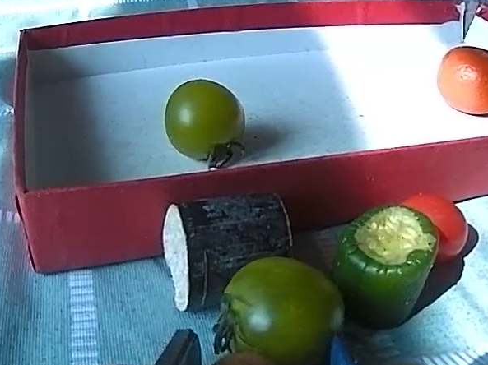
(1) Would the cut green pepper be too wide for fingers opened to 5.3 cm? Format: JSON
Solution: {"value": false}
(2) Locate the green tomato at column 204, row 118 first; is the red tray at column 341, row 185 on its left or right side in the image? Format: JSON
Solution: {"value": "right"}
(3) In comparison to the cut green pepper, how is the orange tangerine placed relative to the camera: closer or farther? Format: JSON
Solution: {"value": "farther"}
